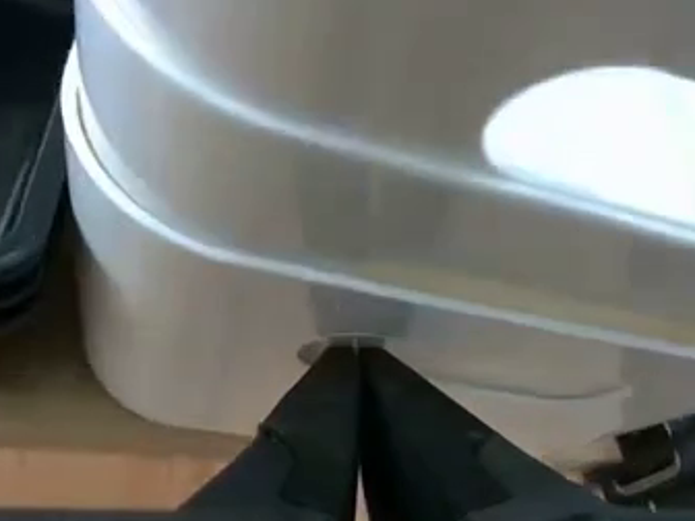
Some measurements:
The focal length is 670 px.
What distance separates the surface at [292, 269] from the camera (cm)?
Depth: 9.2 cm.

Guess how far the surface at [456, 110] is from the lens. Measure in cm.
Estimated at 7.6 cm.

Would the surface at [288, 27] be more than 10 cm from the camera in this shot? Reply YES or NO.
NO

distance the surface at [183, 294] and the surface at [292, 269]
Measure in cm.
I'd say 1.8 cm.

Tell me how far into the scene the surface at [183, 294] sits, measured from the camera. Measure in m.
Around 0.097 m.

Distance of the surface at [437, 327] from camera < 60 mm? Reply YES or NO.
NO

